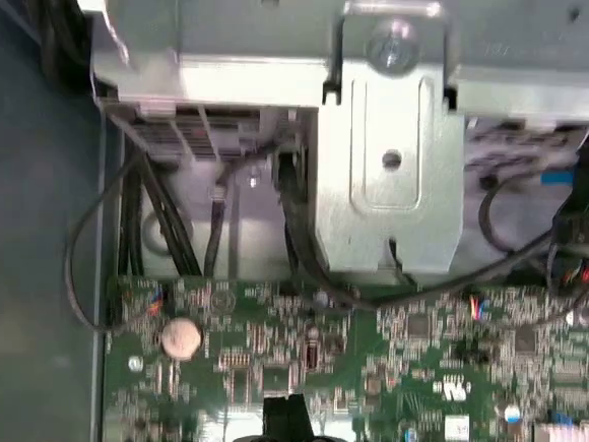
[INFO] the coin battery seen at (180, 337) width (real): 0.8 inches
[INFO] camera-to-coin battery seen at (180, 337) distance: 7.9 inches
